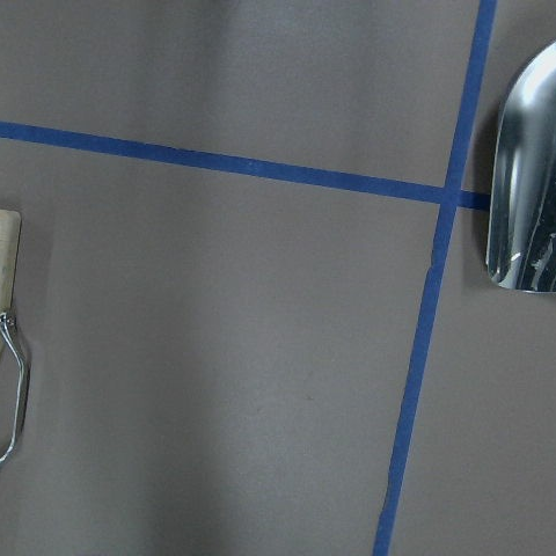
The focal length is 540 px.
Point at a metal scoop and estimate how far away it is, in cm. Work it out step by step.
Position in the image: (546, 184)
Opposite edges: (538, 53), (538, 292)
Size in the image = 292 - 53 = 239 px
Actual size ≈ 13.5 cm
Distance = focal length * actual size / size in the image = 540 * 13.5 / 239 = 30.5 cm
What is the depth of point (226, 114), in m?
0.328
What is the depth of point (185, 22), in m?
0.324
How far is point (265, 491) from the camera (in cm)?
34.8
